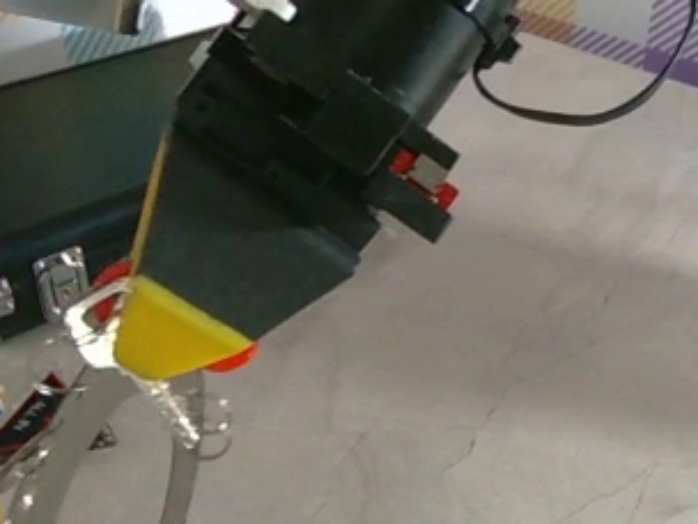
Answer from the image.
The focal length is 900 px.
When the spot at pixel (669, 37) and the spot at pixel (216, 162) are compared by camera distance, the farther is the spot at pixel (669, 37).
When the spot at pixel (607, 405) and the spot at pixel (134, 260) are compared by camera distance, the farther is the spot at pixel (607, 405).
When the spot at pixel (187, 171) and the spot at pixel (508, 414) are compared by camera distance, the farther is the spot at pixel (508, 414).
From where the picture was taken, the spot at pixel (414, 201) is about 217 millimeters away.
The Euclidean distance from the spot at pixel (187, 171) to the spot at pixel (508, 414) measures 287 millimeters.
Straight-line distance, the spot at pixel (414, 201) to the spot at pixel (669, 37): 726 millimeters.
